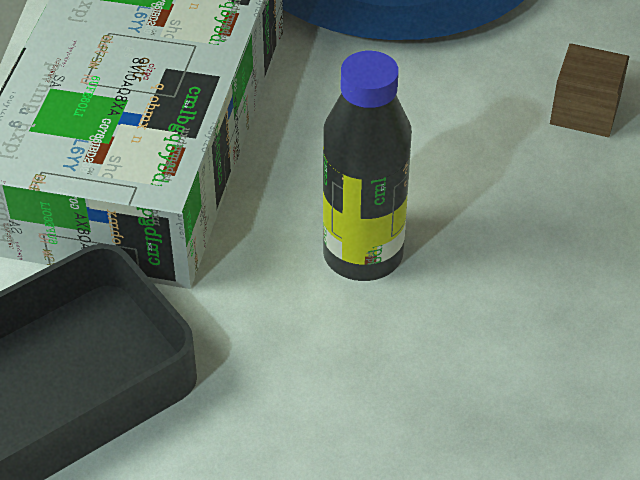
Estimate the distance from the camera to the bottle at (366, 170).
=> Roughly 29.7 in from the viewpoint.
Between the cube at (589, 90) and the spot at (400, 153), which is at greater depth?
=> The cube at (589, 90) is farther.
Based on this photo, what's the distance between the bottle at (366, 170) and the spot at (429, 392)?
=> That's roughly 5.0 in.
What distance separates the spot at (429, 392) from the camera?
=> Its depth is about 30.3 in.
